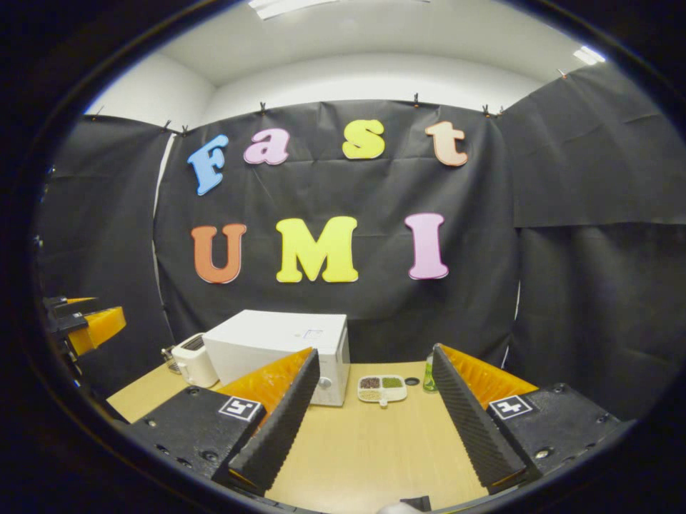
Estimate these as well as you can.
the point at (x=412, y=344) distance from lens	930 mm
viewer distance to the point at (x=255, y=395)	84 mm
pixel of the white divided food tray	(x=382, y=388)
